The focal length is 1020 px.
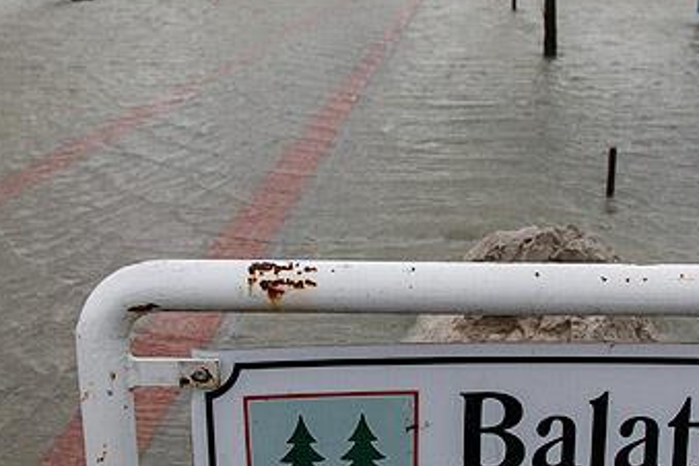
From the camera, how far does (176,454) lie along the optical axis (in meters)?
2.97

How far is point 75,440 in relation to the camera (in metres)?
3.07

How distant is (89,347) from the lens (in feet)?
3.94

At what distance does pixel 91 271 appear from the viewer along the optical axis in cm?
453

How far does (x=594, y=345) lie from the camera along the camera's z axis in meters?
1.16

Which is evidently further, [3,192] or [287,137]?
[287,137]

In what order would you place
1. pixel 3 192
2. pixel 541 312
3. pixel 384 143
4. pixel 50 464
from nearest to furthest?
pixel 541 312 → pixel 50 464 → pixel 3 192 → pixel 384 143

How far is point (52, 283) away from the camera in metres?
4.40

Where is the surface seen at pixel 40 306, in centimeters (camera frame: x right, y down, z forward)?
(-122, 29, 414)

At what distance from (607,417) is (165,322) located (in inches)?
116

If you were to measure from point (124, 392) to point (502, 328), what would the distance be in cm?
221

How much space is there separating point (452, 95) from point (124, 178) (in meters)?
3.66

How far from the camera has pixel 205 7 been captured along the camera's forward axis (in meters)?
17.6

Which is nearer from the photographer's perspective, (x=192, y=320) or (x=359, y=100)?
(x=192, y=320)

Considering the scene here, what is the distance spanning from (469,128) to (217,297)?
6.51 m

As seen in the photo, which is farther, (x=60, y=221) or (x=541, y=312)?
(x=60, y=221)

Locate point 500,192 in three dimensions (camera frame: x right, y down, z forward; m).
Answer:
(0.86, -0.23, 5.79)

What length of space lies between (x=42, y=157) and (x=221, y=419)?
588 cm

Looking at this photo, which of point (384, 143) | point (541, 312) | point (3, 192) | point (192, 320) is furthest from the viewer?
point (384, 143)

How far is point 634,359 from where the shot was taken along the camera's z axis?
116cm

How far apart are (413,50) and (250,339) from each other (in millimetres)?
8748

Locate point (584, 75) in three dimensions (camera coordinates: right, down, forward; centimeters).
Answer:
(235, -157, 1012)

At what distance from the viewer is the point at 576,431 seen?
3.95 ft
